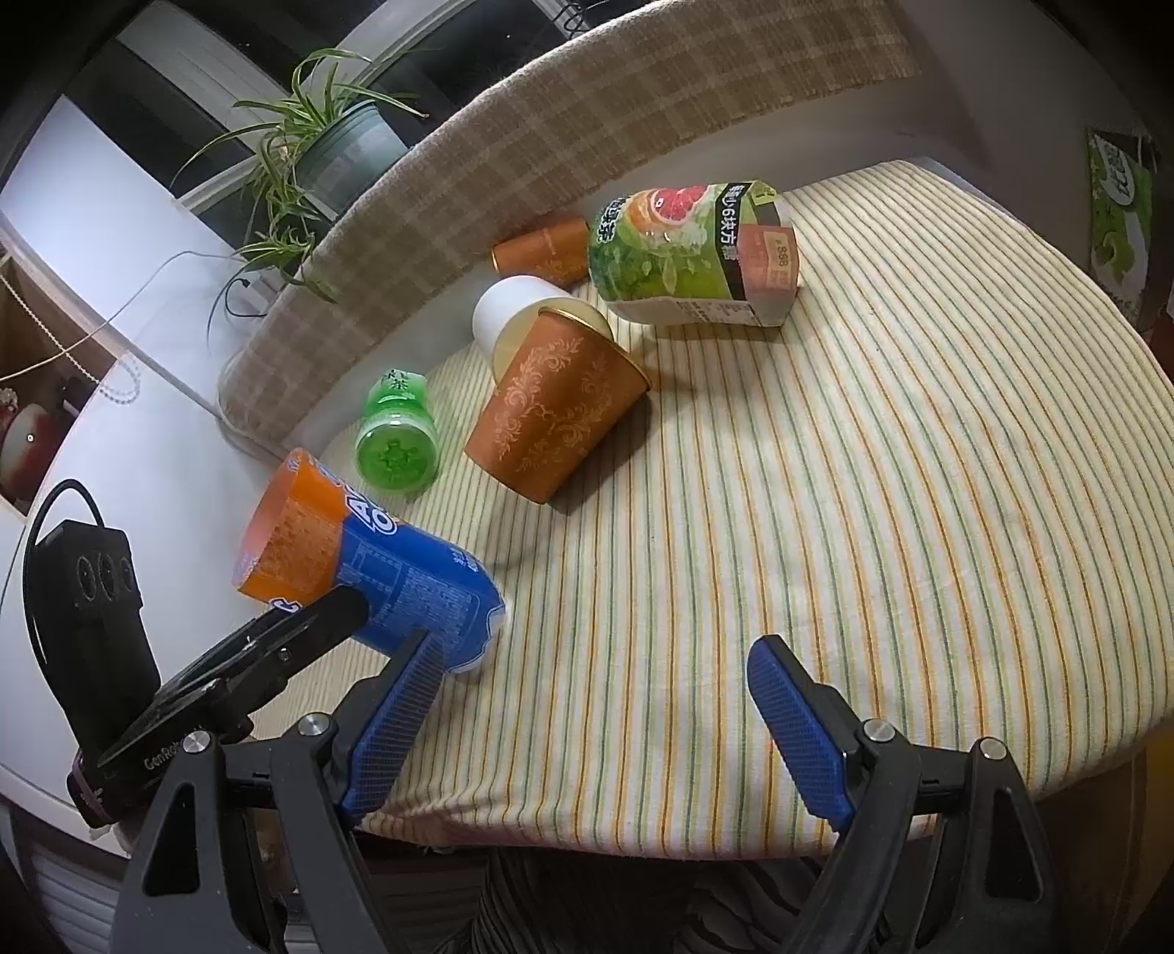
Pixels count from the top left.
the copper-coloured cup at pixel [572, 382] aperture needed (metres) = 0.058
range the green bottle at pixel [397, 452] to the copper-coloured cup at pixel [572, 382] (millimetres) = 170
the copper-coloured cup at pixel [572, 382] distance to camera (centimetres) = 20.4
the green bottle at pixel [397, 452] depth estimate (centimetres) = 30.8
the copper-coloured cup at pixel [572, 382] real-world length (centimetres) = 8.4
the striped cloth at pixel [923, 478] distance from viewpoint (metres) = 0.139
